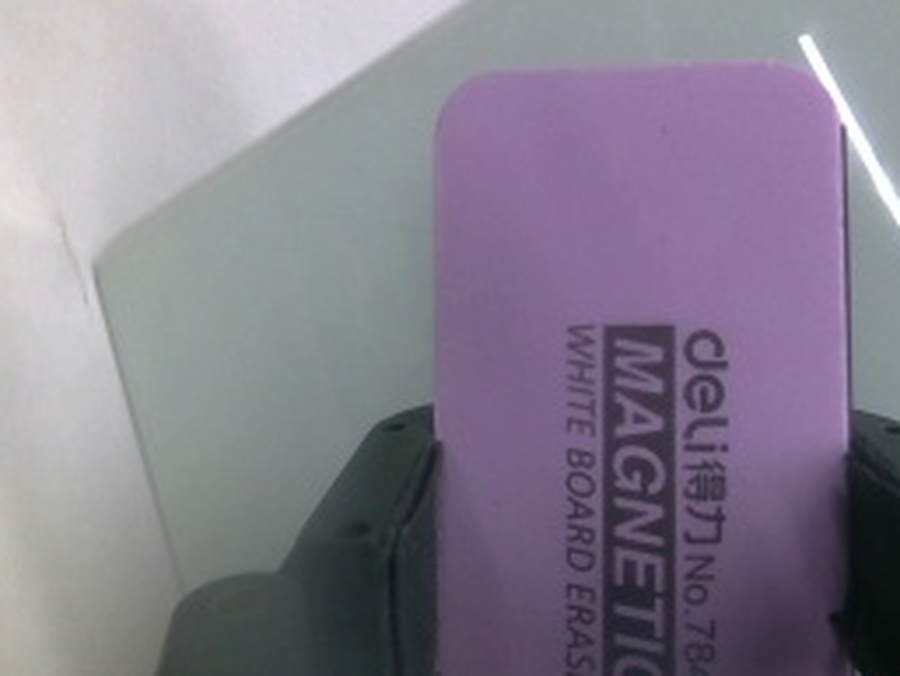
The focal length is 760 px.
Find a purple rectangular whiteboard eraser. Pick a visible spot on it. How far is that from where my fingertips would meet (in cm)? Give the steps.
Where the fingertips would meet: at (625, 474), depth: about 11.2 cm
Purple rectangular whiteboard eraser: at (642, 394), depth: about 7.9 cm
Forward = object depth - fingertip depth = 7.9 - 11.2 = -3.3 cm
Right of the fingertips: about -0.1 cm
Down from the fingertips: about -1.1 cm
Total distance = sqrt(forward^2 + right^2 + down^2) = sqrt((-3.3)^2 + (-0.1)^2 + (-1.1)^2) = 3.5 cm
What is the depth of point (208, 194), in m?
0.16
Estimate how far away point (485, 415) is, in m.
0.08
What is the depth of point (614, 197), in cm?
8.0
